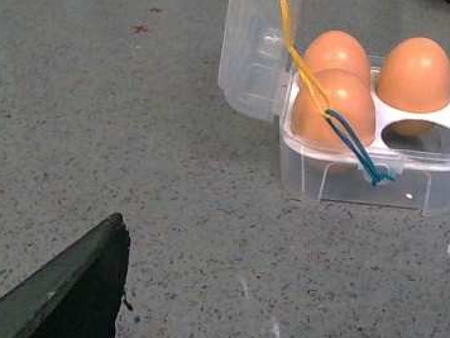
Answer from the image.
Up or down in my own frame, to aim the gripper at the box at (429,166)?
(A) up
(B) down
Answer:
(B) down
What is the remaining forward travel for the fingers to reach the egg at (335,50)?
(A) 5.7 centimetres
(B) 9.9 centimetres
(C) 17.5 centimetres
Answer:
(C) 17.5 centimetres
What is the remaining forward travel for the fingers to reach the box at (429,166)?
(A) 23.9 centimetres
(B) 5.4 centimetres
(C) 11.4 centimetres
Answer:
(C) 11.4 centimetres
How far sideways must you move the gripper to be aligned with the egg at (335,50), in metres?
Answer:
Right: 0.016 metres.
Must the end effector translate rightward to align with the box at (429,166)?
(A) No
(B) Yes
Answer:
(B) Yes
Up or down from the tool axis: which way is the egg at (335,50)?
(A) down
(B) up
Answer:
(A) down
